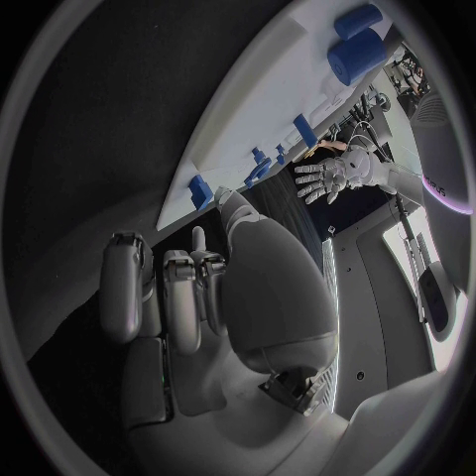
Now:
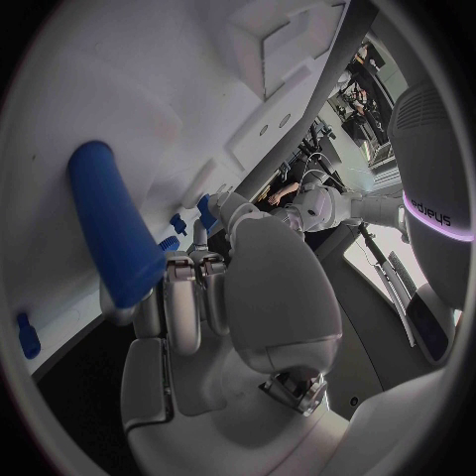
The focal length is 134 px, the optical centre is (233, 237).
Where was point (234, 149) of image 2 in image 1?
[313, 116]
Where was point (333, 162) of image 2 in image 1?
[382, 134]
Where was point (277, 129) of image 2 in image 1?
[330, 106]
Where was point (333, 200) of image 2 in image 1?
[372, 162]
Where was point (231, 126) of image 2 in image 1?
[314, 106]
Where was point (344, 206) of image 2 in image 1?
[382, 173]
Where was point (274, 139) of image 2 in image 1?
[330, 110]
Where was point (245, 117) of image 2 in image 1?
[320, 102]
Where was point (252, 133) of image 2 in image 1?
[322, 110]
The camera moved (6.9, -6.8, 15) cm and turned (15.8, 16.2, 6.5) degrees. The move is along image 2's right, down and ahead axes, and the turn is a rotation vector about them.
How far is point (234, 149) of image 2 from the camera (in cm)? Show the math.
In image 1: (313, 116)
Lens distortion: too large to triangulate
Depth ~ 11.9 cm
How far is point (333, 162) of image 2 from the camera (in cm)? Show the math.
In image 1: (382, 134)
Lens distortion: too large to triangulate
Depth ~ 113.0 cm
